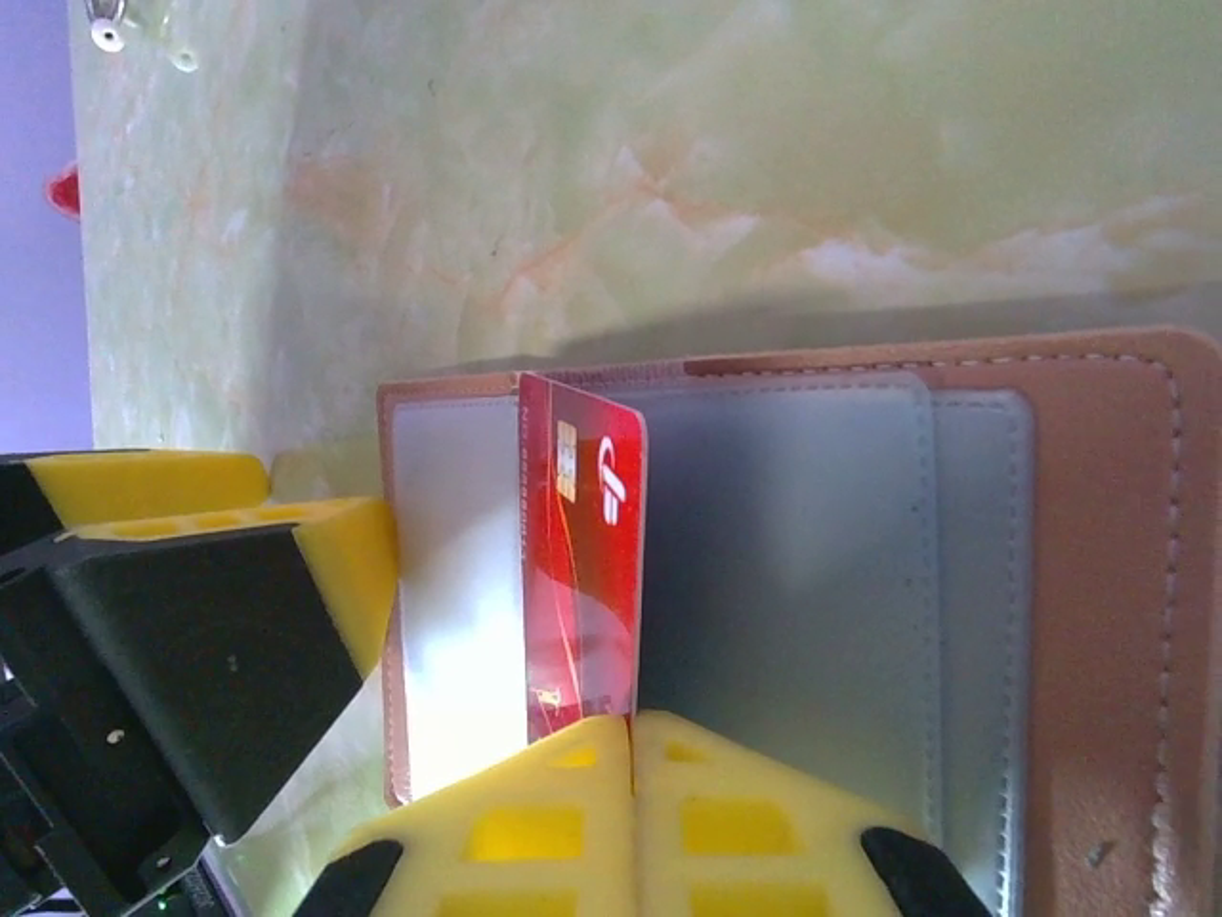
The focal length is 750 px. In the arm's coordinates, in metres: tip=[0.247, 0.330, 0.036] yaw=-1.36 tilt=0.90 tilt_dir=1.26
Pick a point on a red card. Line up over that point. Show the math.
Red card: pixel (583, 556)
Spot straight below the gripper: (733, 708)
Error right in the picture ≈ -0.016 m
Error up in the picture ≈ 0.022 m
Picture right, in the arm's axes = (cos(yaw), sin(yaw)) = (cos(-1.36), sin(-1.36)) = (0.209, -0.978)
Picture up, in the arm's axes = (-sin(yaw), cos(yaw)) = (0.978, 0.209)
Move = error right × picture right + error up × picture up = -0.016 × (0.209, -0.978) + 0.022 × (0.978, 0.209) = (0.018, 0.020) m
New position = tip + move = (0.247, 0.330) + (0.018, 0.020) = (0.265, 0.350) m
Distance to move = √(0.018² + 0.020²) = 0.027 m
Lined up already (within 0.02 m)? 0.027 ≥ 0.02, so no
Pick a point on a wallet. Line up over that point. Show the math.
Wallet: pixel (1087, 633)
Spot straight below the gripper: (733, 708)
Error right in the picture ≈ 0.044 m
Error up in the picture ≈ 0.018 m
Picture right, in the arm's axes = (cos(yaw), sin(yaw)) = (cos(-1.36), sin(-1.36)) = (0.209, -0.978)
Picture up, in the arm's axes = (-sin(yaw), cos(yaw)) = (0.978, 0.209)
Move = error right × picture right + error up × picture up = 0.044 × (0.209, -0.978) + 0.018 × (0.978, 0.209) = (0.027, -0.039) m
New position = tip + move = (0.247, 0.330) + (0.027, -0.039) = (0.274, 0.291) m
Distance to move = √(0.027² + (-0.039)²) = 0.047 m
Lined up already (within 0.02 m)? 0.047 ≥ 0.02, so no
